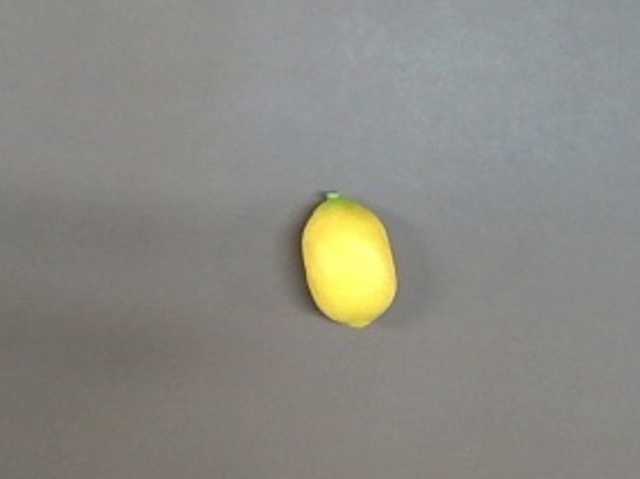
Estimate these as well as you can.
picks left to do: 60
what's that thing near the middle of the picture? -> a yellow lemon
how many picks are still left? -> 60 picks
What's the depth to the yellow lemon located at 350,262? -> Looks like 22.2 in.
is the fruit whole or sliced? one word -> whole
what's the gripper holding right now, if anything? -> nothing in view
